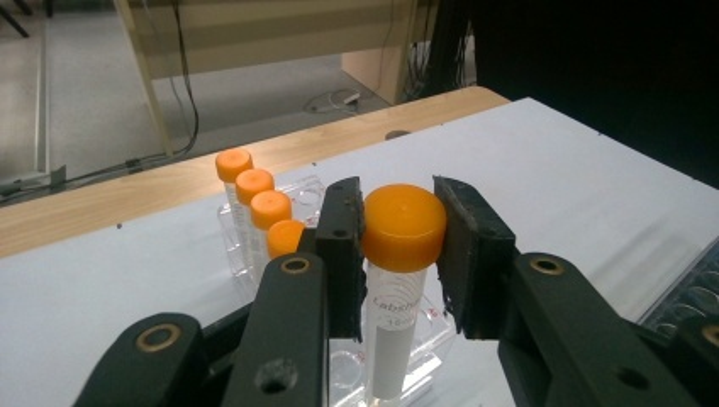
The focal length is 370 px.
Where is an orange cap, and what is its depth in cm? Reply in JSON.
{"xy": [233, 160], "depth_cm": 21.4}
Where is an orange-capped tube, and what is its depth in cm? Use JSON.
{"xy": [285, 231], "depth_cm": 17.3}
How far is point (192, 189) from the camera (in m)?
0.40
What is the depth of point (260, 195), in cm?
19.0
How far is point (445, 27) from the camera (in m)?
1.42
